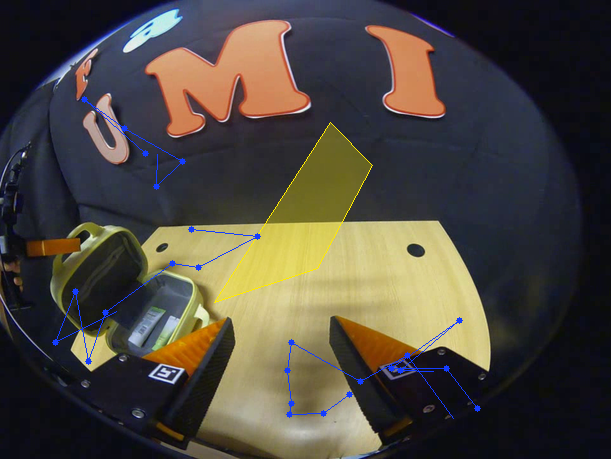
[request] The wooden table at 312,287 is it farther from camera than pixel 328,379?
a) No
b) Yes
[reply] b
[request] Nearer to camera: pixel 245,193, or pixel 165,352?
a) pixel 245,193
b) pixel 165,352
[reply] b
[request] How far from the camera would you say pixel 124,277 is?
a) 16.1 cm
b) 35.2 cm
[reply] b
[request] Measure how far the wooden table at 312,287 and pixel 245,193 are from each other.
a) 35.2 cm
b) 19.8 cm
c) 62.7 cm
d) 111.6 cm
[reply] a
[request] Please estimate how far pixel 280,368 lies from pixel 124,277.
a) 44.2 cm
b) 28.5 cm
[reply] a
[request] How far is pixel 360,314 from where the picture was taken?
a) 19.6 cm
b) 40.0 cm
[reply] b
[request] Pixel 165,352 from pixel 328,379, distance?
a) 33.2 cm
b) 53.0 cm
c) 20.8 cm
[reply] a
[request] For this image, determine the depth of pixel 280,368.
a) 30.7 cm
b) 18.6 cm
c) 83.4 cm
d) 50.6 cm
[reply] a
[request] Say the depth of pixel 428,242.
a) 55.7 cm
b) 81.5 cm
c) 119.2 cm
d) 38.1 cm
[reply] a
